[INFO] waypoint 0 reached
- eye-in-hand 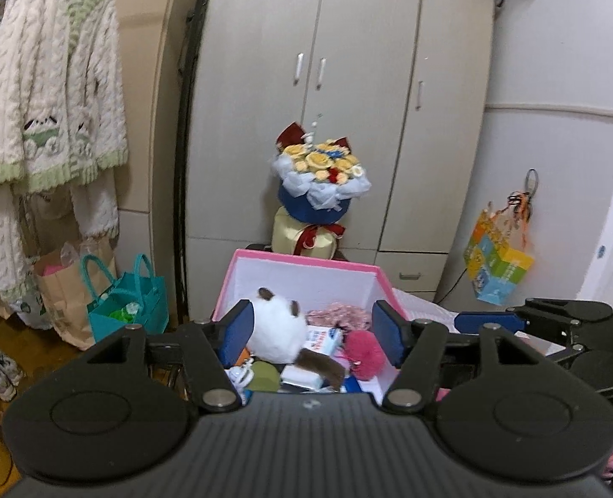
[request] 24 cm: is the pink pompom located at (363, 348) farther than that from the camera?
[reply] Yep
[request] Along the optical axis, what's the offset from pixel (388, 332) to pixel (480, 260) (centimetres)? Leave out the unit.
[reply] 76.0
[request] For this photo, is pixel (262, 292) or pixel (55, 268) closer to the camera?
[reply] pixel (262, 292)
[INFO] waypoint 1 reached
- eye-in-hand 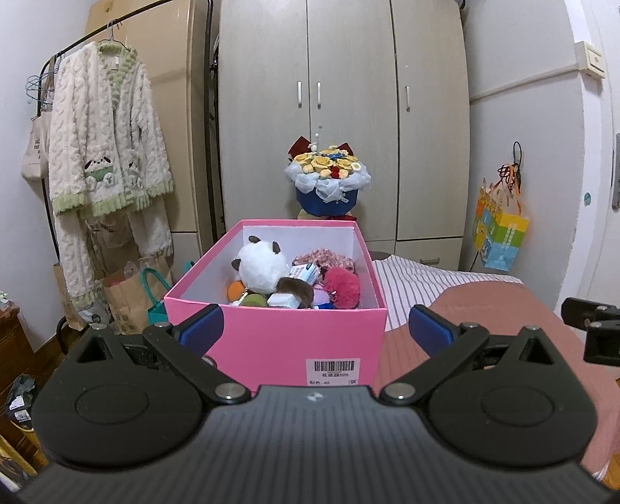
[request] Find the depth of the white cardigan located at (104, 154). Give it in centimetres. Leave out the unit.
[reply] 74.1
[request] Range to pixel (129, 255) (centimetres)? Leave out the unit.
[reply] 121.3
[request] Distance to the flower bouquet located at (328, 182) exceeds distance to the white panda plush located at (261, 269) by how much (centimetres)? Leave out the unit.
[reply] 43.3
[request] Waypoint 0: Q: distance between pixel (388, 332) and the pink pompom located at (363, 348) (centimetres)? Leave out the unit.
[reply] 25.2
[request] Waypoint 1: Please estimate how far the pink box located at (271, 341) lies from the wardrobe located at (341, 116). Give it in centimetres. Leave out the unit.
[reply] 95.8
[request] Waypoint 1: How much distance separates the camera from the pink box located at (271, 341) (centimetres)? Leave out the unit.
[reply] 23.9
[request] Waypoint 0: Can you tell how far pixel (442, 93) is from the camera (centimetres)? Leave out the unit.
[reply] 93.8
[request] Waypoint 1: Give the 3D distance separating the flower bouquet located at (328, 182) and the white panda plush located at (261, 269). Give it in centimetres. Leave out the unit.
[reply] 49.0
